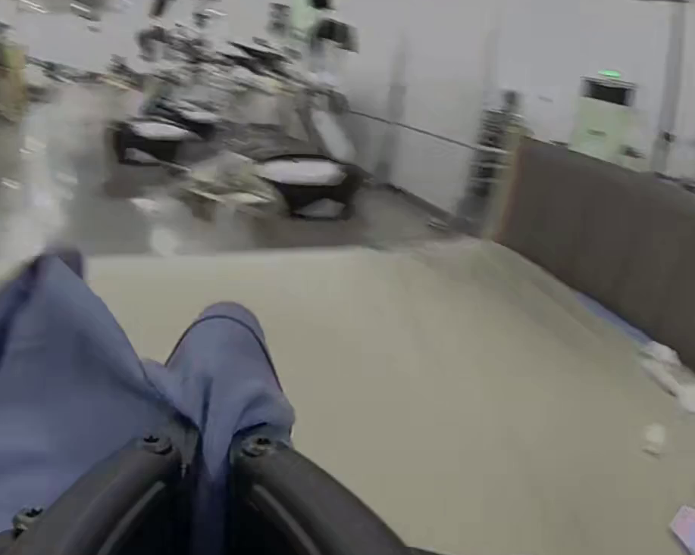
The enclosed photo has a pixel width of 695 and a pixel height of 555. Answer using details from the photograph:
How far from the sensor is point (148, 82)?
10.264 ft

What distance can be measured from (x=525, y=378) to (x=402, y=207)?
268.8 centimetres

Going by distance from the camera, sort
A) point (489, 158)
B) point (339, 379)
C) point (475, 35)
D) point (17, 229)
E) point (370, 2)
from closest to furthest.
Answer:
point (339, 379), point (17, 229), point (475, 35), point (370, 2), point (489, 158)

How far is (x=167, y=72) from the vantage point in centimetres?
311.2

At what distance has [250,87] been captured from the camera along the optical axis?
3.58 meters

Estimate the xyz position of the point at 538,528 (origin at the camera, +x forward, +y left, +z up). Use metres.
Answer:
(0.452, -0.252, -0.301)

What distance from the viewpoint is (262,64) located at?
215.3cm

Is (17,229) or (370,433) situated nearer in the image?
(370,433)

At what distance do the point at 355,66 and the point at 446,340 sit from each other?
370.5 centimetres

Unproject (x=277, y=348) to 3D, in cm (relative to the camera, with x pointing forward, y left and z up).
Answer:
(68.7, 11.0, -11.6)

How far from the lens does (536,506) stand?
0.48 meters

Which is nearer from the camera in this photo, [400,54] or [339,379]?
[339,379]

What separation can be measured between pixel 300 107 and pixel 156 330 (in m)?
2.21

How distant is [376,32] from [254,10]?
2609 mm

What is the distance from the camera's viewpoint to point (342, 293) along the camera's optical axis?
912 mm

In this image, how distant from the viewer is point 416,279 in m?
1.04

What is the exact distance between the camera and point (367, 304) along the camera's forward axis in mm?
885

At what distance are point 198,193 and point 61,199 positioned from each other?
1.69 meters

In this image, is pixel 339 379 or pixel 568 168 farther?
pixel 568 168

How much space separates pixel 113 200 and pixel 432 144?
2347 mm

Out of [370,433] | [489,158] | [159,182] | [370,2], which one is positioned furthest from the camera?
[489,158]

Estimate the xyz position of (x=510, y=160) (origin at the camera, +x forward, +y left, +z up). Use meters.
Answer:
(1.306, -0.535, 0.351)

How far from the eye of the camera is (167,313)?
2.319 ft
